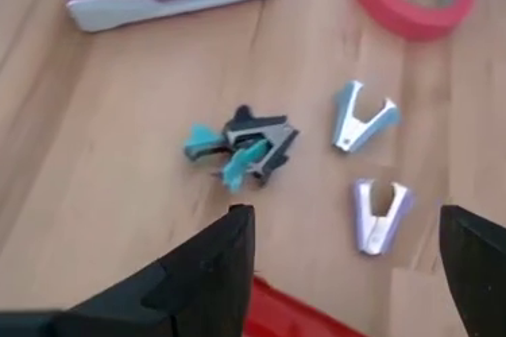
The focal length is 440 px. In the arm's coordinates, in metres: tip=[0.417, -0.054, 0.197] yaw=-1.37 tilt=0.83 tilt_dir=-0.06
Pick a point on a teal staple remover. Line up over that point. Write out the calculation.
Teal staple remover: at (255, 139)
Spot straight below the gripper: (243, 310)
Gap right in the image: about -0.002 m
Gap up in the image: about 0.114 m
Image right, in the arm's axes = (cos(yaw), sin(yaw)) = (cos(-1.37), sin(-1.37)) = (0.199, -0.980)
Image up, in the arm's axes = (-sin(yaw), cos(yaw)) = (0.980, 0.199)
Move = gap right * image right + gap up * image up = -0.002 * (0.199, -0.980) + 0.114 * (0.980, 0.199) = (0.111, 0.025) m
Target = tip + move = (0.417, -0.054) + (0.111, 0.025) = (0.528, -0.029) m
Distance to move = sqrt(0.111^2 + 0.025^2) = 0.114 m
Already lined up (within 0.02 m)? 0.114 >= 0.02, so no
